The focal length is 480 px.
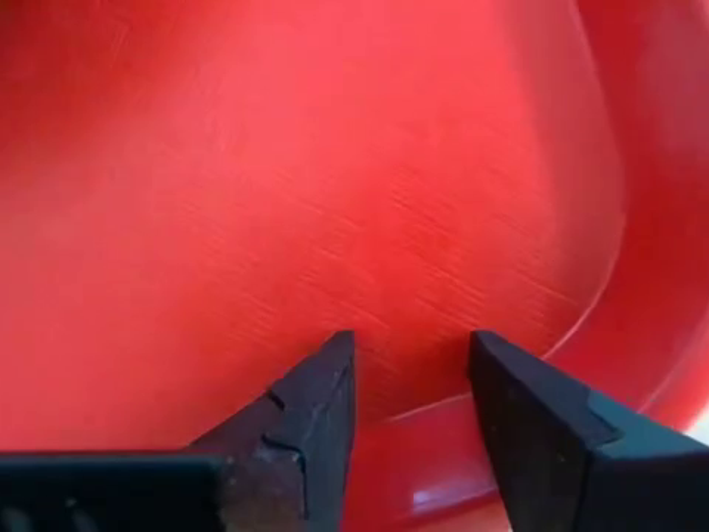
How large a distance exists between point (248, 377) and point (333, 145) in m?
0.052

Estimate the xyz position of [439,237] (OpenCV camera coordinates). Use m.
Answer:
(0.018, -0.006, 0.101)

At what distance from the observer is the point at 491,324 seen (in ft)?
0.337

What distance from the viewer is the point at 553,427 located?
0.220 ft

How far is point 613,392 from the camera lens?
0.308 ft

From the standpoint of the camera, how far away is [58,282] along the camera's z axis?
3.99 inches

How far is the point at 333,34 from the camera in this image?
3.93 inches

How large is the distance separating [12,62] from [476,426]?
0.121 metres

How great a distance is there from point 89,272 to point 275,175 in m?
0.044

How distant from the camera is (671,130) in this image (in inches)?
3.73

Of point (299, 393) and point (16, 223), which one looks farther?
point (16, 223)

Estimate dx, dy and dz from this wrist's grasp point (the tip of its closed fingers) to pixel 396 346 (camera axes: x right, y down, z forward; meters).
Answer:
(-0.006, -0.002, -0.007)

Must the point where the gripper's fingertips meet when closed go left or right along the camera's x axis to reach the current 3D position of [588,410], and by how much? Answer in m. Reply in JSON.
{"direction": "right", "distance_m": 0.019}

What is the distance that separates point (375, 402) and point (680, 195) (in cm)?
7.6

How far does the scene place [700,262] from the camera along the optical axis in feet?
0.302

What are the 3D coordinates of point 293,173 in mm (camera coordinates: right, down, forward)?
(-13, -19, 101)

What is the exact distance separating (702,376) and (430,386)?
0.053 meters

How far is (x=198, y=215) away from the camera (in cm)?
10.0

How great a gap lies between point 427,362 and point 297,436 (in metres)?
0.047

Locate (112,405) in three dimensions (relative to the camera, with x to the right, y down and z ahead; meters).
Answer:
(-0.051, 0.029, 0.102)

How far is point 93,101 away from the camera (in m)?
0.100

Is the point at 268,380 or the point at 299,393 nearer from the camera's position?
the point at 299,393

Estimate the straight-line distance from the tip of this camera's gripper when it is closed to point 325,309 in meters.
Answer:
0.024

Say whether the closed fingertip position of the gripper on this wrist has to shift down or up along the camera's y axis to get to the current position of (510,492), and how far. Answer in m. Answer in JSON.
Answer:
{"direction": "down", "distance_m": 0.021}
